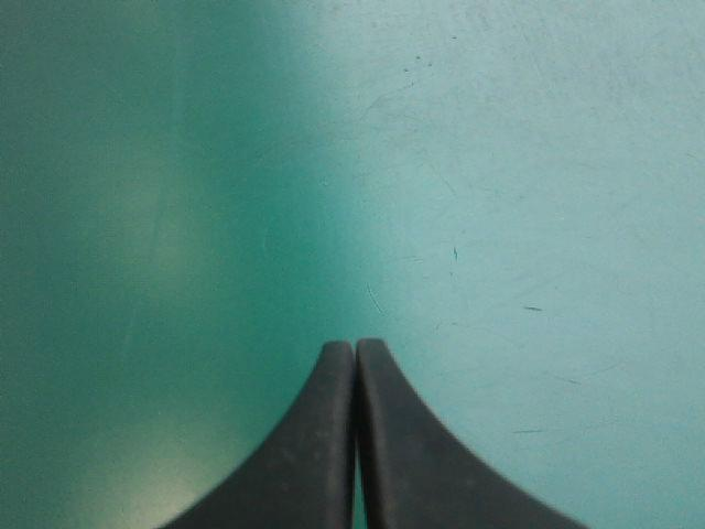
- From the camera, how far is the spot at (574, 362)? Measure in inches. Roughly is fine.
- 11 in.
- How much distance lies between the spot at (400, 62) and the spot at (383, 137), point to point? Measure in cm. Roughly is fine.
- About 6 cm.
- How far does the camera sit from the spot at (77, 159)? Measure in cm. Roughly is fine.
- Roughly 38 cm.
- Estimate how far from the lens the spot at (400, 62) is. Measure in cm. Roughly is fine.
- Looks like 38 cm.
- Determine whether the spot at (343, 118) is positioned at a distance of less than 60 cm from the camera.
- Yes.
